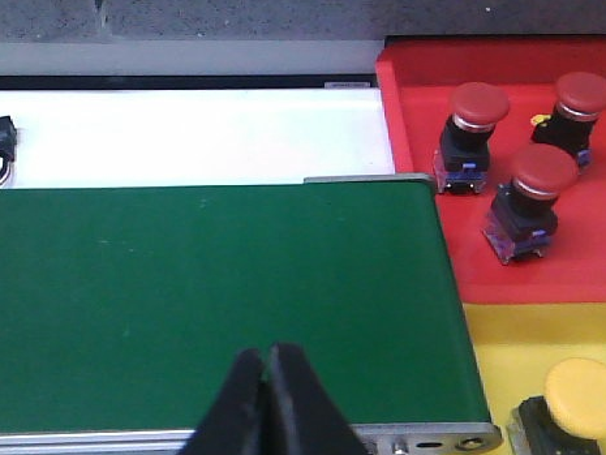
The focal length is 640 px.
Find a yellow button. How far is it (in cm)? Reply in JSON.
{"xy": [588, 399], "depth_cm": 28.5}
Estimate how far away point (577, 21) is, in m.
0.485
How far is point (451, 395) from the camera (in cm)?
29.7
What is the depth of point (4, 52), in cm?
52.5
